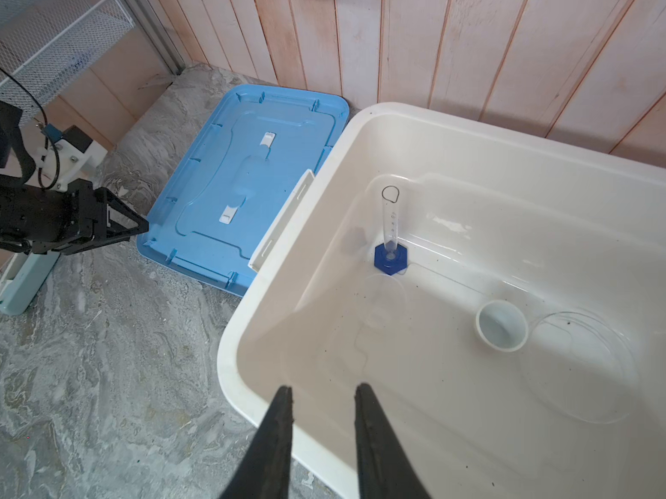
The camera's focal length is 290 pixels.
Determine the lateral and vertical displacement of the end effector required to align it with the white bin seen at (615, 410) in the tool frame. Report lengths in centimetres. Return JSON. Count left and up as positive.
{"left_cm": -27.0, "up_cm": -16.3}
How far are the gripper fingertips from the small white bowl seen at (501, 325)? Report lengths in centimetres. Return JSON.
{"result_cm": 26.6}
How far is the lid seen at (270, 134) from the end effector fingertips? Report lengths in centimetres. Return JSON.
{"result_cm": 44.5}
